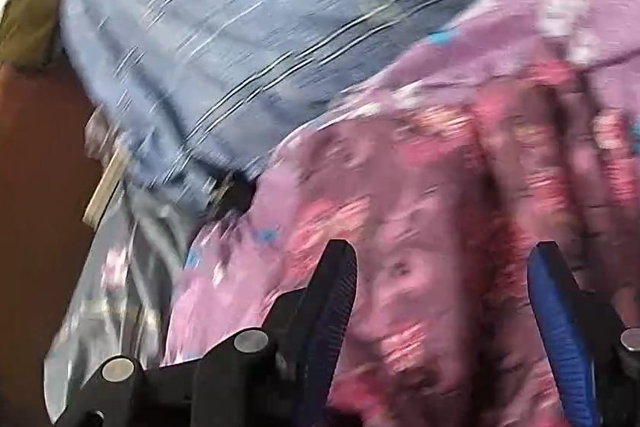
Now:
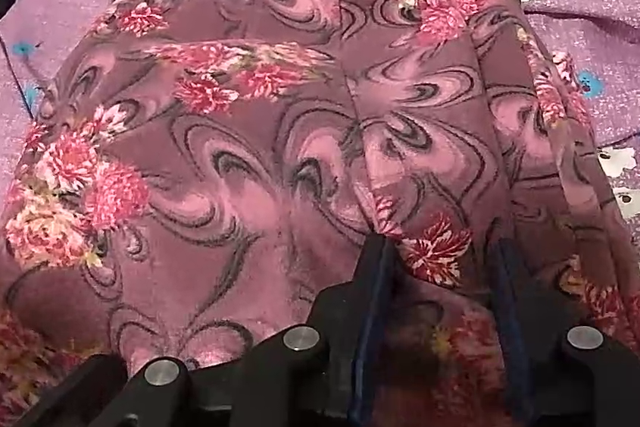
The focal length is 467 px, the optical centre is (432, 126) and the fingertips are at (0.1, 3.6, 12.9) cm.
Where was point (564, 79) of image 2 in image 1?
[604, 150]
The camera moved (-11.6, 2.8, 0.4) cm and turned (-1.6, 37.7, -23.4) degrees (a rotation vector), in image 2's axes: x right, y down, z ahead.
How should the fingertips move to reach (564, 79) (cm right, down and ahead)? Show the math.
In image 1: (604, 150)
Lens distortion: small
Without the rotation = (604, 150) rotated by (1.6, -37.7, 23.4) degrees = (272, 138)
Shift in x = 272 - 564 = -292 px
Pixels from centre = 272 - 432 = -160 px
Depth = (focal length × move right - pixels from centre × move ahead) / shift = (467 × (-11.6) - (-160) × 0.4) / (-292) = (-5417.2 - (-64)) / (-292) = -5353.2 / (-292) = 18.3 cm
Right of the camera ≈ 5.4 cm
Down from the camera ≈ -1.9 cm
From the fingertips = (right, down, depth) - fingertips = (5.4, -1.9, 18.3) - (0.1, 3.6, 12.9) = (5.3, -5.5, 5.4) cm
Is that point where the fingertips would close? no
